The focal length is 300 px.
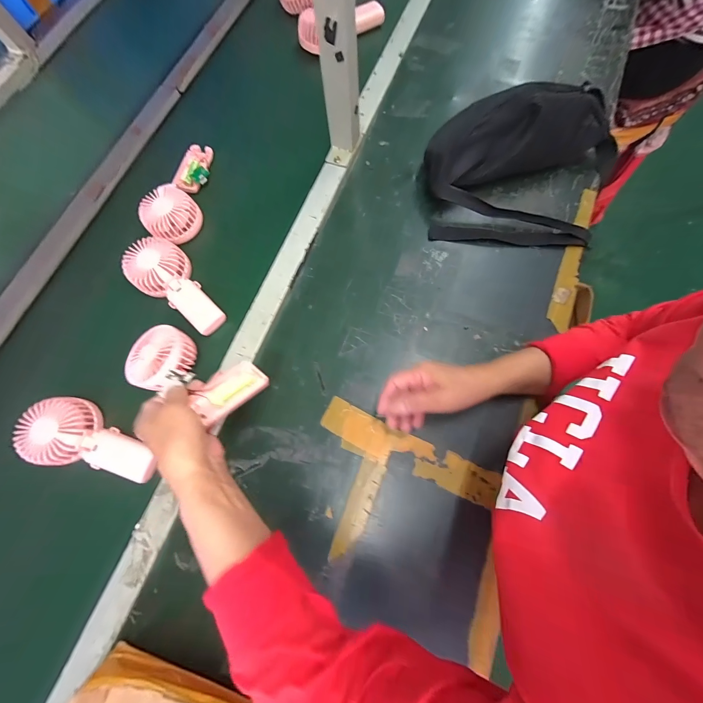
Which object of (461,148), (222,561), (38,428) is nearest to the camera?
(222,561)

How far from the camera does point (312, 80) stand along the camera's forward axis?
1.907ft

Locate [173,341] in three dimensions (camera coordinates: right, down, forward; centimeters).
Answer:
(-23.7, -1.4, 39.8)

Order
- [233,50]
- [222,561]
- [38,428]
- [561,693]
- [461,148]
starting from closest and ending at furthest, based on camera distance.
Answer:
[561,693]
[222,561]
[38,428]
[461,148]
[233,50]

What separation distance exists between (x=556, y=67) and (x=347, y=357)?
0.682 meters

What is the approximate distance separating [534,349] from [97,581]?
100.6 cm

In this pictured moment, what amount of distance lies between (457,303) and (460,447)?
8.10 inches

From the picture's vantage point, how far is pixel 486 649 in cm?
32.3

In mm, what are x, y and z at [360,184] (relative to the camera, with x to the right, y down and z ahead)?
(15, -287, 514)

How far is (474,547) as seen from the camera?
425 mm

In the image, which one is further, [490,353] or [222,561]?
[490,353]

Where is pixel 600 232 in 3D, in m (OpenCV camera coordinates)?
(1.063, -0.509, 1.274)

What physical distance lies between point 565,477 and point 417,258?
1.137ft

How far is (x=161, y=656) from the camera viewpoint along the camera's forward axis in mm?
336

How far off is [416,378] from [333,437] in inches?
5.60

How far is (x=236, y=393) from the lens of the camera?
0.329 m

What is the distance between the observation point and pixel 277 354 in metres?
0.440

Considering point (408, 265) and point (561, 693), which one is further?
point (408, 265)

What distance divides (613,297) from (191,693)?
153.8cm

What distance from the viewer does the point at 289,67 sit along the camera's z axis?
0.603 meters

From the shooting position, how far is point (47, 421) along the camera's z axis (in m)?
0.386

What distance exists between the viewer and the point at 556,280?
434 mm

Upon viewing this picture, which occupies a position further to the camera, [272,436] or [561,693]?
[272,436]
